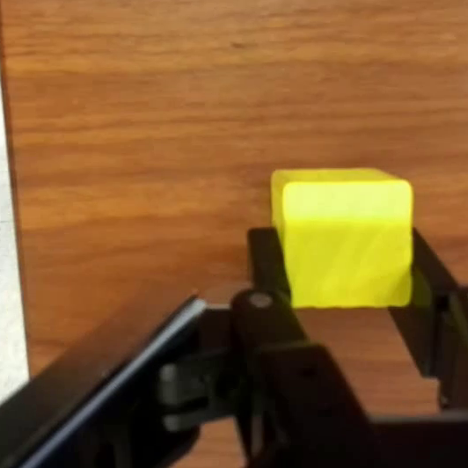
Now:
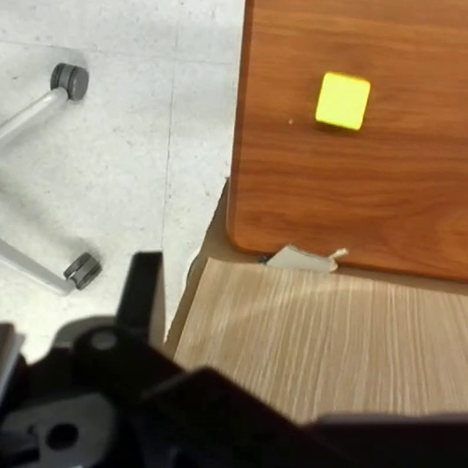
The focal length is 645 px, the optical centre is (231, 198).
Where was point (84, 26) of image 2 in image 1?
out of view
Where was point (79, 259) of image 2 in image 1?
out of view
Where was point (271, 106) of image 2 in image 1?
out of view
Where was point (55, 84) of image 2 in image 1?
out of view
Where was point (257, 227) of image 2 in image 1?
out of view
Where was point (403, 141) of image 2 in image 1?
out of view
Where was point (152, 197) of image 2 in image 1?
hidden
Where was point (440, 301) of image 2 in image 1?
out of view
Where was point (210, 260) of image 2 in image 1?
out of view
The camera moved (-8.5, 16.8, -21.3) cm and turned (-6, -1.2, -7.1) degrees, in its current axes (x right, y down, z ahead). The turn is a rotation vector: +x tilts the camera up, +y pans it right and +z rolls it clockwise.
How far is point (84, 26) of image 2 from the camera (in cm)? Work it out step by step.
Same point in image 1: out of view, so can't triangulate
Depth by eye ≈ 122.8 cm
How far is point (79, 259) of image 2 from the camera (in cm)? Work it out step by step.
Same point in image 1: out of view, so can't triangulate
Depth by eye ≈ 131.5 cm
